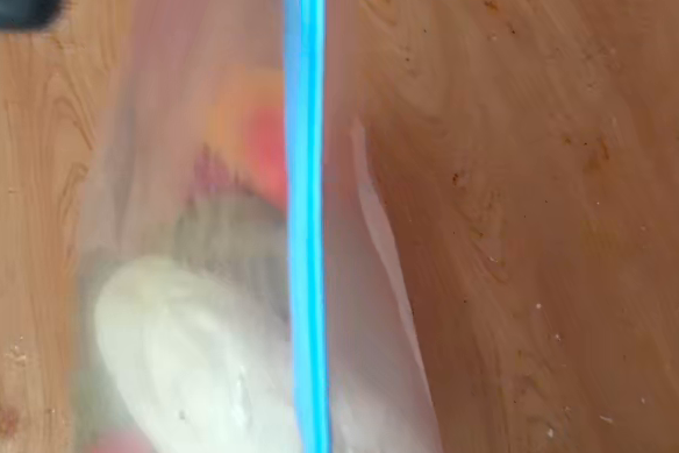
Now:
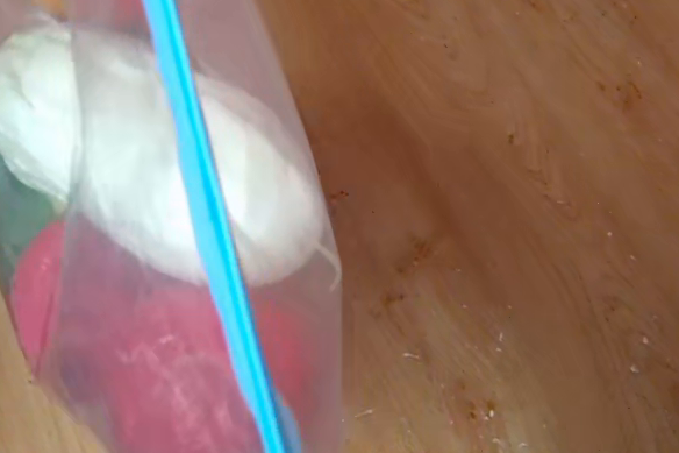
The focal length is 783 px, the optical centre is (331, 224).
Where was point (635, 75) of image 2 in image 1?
[607, 132]
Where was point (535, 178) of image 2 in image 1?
[472, 227]
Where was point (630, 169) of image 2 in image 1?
[578, 237]
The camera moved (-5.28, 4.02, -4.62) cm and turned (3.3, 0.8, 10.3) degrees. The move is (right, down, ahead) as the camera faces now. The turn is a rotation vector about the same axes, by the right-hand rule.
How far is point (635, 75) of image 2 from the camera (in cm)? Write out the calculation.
Match in image 1: (607, 132)
Lens distortion: small, but non-square pixels can throw off triangulation
Depth by eye: about 52.7 cm
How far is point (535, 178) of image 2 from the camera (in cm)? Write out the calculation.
Match in image 1: (472, 227)
Lens distortion: small
Corrected for the turn = (472, 227) rotated by (-3.3, -0.8, -10.3) degrees = (463, 248)
Shift in x = 463 - 535 = -72 px
Pixels from centre = 463 - 331 = 132 px
Depth = (focal length * move right - pixels from centre * move ahead) / shift = (783 * (-5.28) - 132 * (-4.62)) / (-72) = (-4134.24 - (-609.84)) / (-72) = -3524.4 / (-72) = 49.0 cm
